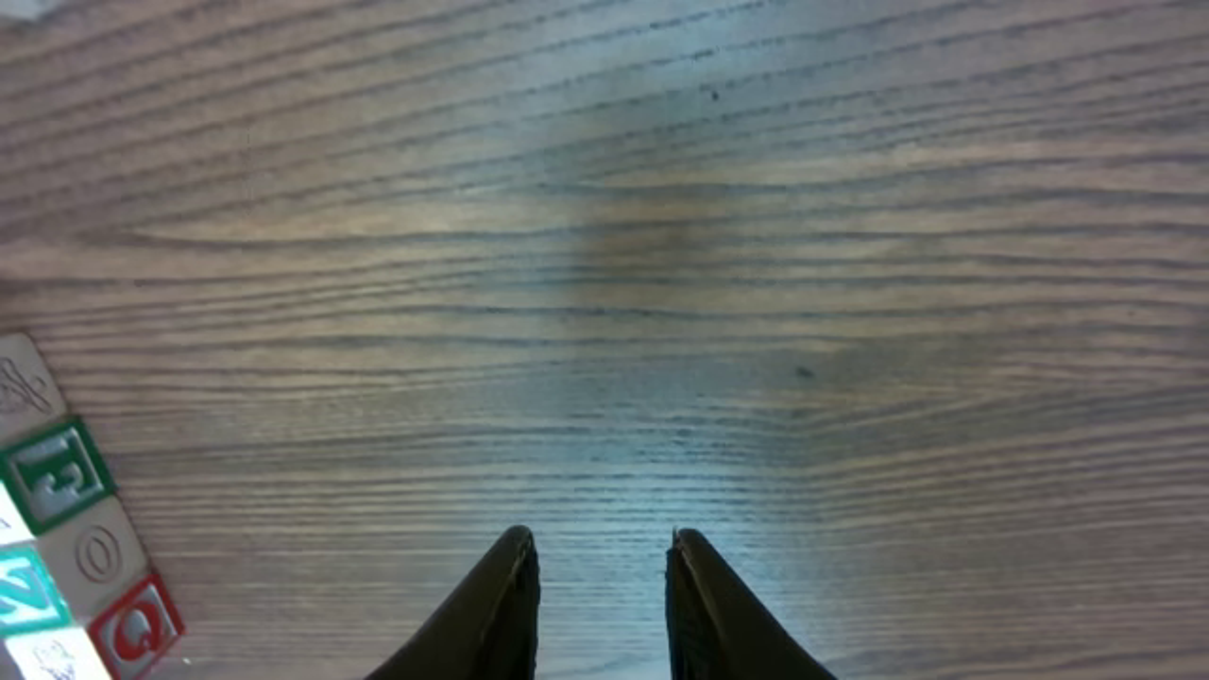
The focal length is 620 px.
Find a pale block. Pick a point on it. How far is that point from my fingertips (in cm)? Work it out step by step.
Where the fingertips would meet: at (597, 562), depth ≈ 9.5 cm
Pale block: at (31, 399), depth ≈ 19.7 cm
Ahead = object depth − fingertip depth = 19.7 − 9.5 = 10.2 cm
Right of the fingertips ≈ -18.4 cm
Down from the fingertips ≈ -1.5 cm
Straight-line distance = √(ahead² + right² + down²) = √(10.2² + (-18.4)² + (-1.5)²) = 21.1 cm
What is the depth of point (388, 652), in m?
0.223
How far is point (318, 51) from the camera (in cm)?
16.6
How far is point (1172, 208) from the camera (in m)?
0.158
